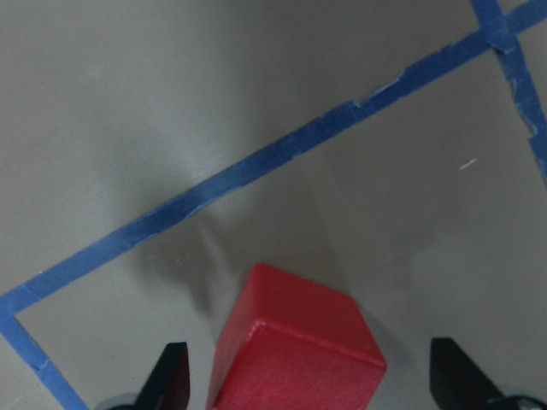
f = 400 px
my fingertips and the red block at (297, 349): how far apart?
About 33 mm.
